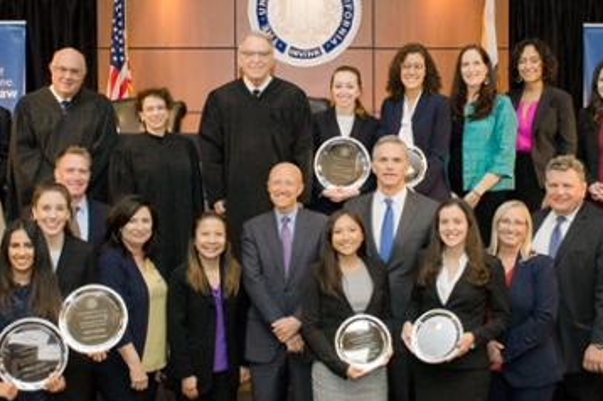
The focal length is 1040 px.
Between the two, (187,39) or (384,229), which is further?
(187,39)

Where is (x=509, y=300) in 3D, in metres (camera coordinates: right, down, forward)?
(0.87, 0.42, 4.34)

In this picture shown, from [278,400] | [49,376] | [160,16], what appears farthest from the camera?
[160,16]

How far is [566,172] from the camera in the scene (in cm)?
456

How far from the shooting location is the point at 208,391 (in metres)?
4.59

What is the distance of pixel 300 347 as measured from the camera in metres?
4.51

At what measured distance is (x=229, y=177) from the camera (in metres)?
5.50

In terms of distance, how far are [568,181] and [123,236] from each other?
6.42 feet

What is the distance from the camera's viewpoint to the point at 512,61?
19.1 ft

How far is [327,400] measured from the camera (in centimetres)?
442

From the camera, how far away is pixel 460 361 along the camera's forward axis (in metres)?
4.26

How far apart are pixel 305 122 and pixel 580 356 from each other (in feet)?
6.16

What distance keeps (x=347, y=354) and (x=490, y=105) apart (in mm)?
1808

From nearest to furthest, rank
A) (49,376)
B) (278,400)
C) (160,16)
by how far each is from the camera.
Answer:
(49,376) → (278,400) → (160,16)

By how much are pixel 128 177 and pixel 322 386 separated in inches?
62.8

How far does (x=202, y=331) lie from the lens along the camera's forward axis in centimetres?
451

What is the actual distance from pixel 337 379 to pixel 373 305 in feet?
1.19

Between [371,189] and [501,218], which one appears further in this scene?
[371,189]

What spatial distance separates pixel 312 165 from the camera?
5466 millimetres

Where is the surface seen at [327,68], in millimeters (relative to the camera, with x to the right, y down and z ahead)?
(232, -1167, 9168)

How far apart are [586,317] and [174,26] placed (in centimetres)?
554

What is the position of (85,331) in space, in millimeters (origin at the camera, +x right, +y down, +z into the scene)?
(-848, 512, 4086)

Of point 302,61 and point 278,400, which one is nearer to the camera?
point 278,400
